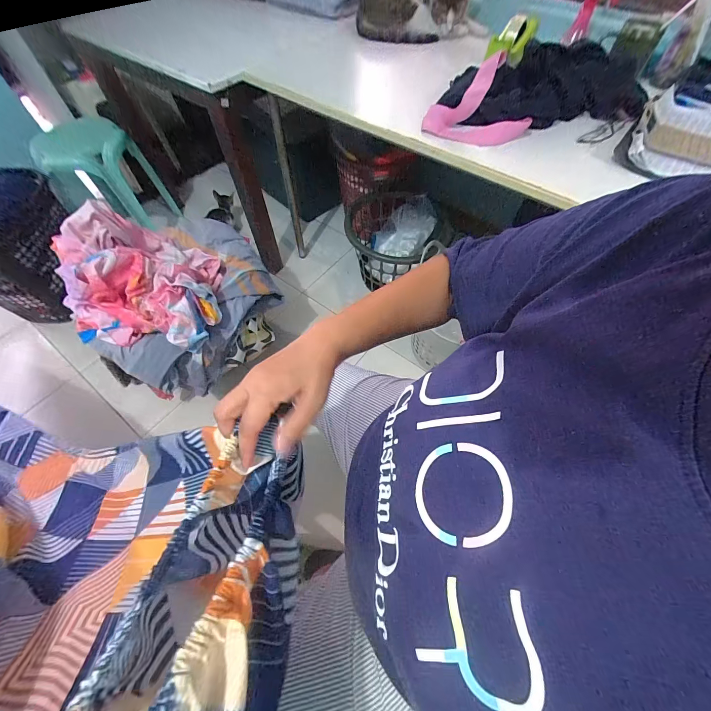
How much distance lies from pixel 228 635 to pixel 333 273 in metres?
1.322

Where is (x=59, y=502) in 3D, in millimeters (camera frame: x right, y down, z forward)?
(-591, 294, 627)

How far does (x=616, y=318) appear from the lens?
176mm

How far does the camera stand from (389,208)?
4.019 ft

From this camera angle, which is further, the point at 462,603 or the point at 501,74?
the point at 501,74

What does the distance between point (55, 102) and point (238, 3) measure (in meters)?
0.798

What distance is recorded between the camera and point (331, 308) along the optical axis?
1347 mm

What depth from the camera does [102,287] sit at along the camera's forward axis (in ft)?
2.455

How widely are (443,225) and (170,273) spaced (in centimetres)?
100.7

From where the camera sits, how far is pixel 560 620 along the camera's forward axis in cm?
14.7

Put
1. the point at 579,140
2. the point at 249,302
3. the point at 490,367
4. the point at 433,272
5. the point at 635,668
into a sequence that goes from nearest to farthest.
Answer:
the point at 635,668 → the point at 490,367 → the point at 433,272 → the point at 579,140 → the point at 249,302

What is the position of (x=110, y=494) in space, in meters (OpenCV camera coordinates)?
(-0.505, 0.287, 0.647)

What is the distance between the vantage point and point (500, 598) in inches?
6.76

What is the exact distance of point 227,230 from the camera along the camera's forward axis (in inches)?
38.47

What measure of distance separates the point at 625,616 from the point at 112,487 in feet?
2.780

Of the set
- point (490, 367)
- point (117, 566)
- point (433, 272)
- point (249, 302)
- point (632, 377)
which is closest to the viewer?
point (632, 377)

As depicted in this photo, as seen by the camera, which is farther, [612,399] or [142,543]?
[142,543]

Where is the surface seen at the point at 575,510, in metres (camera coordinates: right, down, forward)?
(0.110, 0.077, 0.157)

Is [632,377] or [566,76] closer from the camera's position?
[632,377]

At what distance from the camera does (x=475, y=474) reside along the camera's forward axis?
0.706 feet

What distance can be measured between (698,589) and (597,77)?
39.75 inches

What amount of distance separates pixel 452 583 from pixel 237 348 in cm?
83.8

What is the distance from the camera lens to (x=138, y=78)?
1103mm
